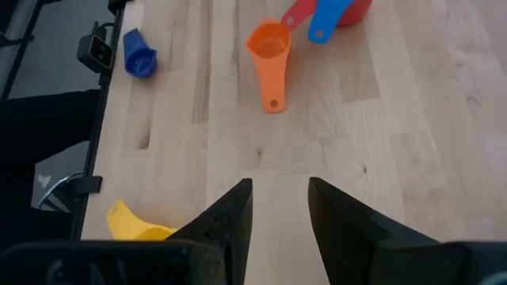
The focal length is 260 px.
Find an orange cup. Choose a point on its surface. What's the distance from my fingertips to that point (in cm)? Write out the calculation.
Where the fingertips would meet: at (279, 188), depth ≈ 10.9 cm
Orange cup: at (268, 43), depth ≈ 37.8 cm
Ahead = object depth − fingertip depth = 37.8 − 10.9 = 26.9 cm
Right of the fingertips ≈ 0.9 cm
Down from the fingertips ≈ -16.8 cm
Total distance = √(ahead² + right² + down²) = √(26.9² + 0.9² + (-16.8)²) = 31.7 cm
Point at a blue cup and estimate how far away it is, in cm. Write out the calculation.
Position in the image: (139, 55)
Opposite edges: (124, 53), (156, 53)
Apparent size = 156 − 124 = 32 px
Physical size ≈ 5.5 cm
Depth = focal length × physical size ÷ apparent size = 260 × 5.5 ÷ 32 = 44.7 cm
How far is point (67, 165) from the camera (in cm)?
139.3
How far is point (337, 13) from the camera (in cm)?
31.1
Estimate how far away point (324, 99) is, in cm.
34.3
